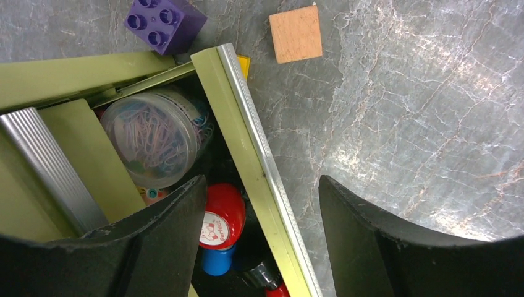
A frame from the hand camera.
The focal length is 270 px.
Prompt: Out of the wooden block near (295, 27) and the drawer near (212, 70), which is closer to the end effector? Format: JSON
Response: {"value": "drawer"}

